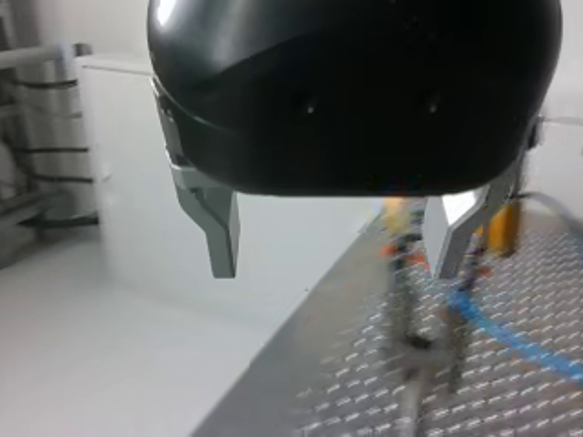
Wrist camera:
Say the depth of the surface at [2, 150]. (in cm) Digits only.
191

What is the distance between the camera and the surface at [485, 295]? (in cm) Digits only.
50

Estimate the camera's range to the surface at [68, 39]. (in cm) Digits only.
177

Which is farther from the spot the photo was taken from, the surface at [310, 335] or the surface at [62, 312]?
surface at [62, 312]

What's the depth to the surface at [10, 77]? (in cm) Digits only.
181

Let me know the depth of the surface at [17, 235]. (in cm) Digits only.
202

